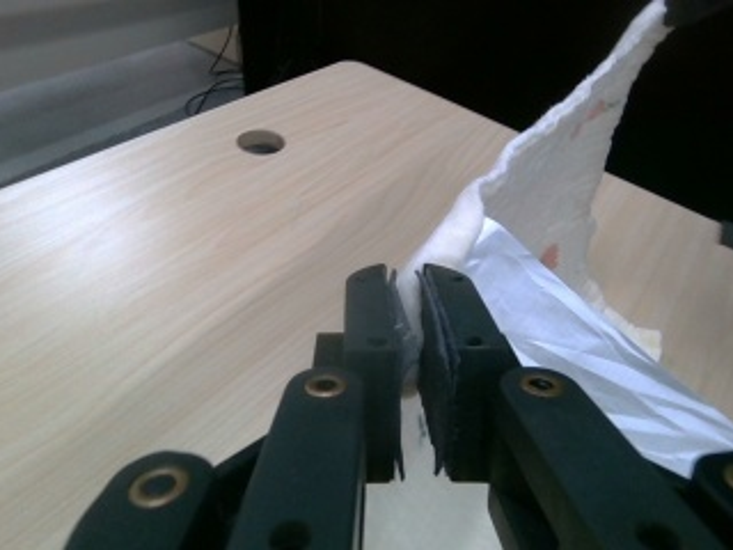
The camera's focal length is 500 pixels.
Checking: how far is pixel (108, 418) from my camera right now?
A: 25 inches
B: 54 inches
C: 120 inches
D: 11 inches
D
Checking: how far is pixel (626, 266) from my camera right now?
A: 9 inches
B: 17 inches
B
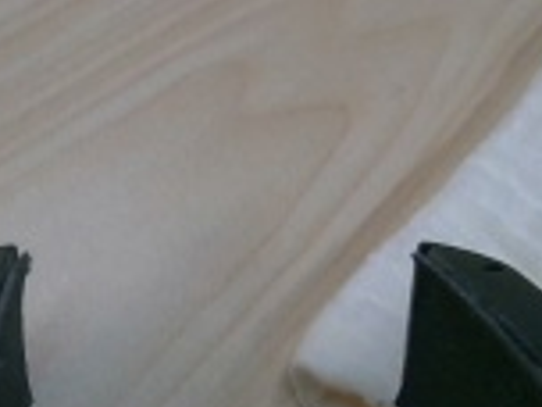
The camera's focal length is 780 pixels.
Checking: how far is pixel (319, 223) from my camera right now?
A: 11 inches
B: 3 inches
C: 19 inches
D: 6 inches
D
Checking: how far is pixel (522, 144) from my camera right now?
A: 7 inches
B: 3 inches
A
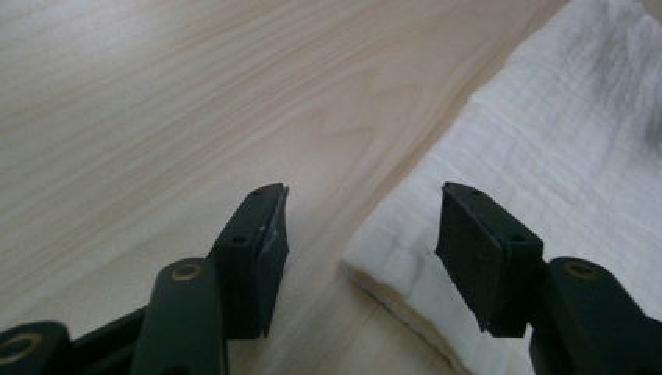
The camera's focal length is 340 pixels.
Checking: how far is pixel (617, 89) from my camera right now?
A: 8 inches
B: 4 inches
A
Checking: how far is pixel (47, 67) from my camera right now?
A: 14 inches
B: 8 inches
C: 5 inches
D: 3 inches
C
